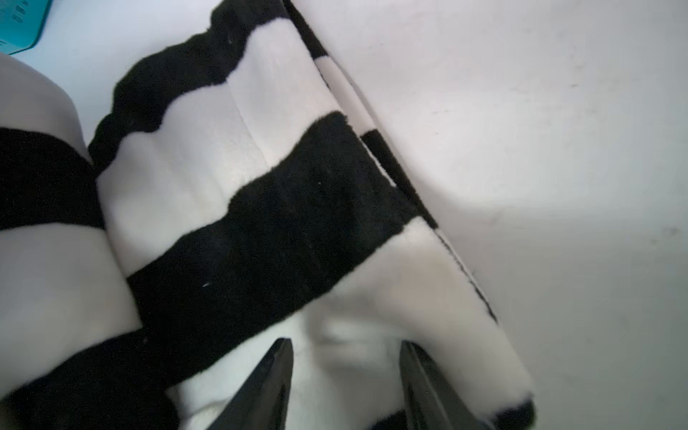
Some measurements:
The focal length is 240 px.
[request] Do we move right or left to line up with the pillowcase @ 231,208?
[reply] left
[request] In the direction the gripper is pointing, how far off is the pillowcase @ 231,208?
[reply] ~5.8 centimetres
